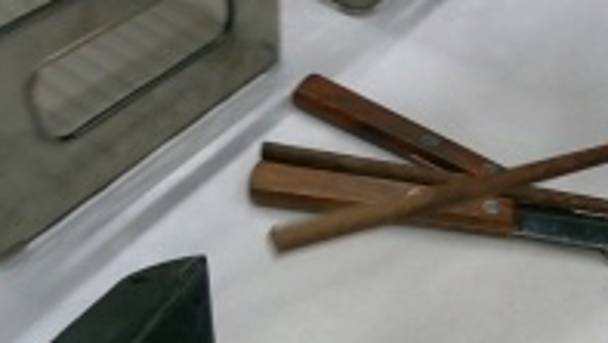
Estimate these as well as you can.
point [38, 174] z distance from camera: 228 millimetres
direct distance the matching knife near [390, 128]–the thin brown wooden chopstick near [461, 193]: 43 millimetres
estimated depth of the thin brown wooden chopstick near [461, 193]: 241 millimetres
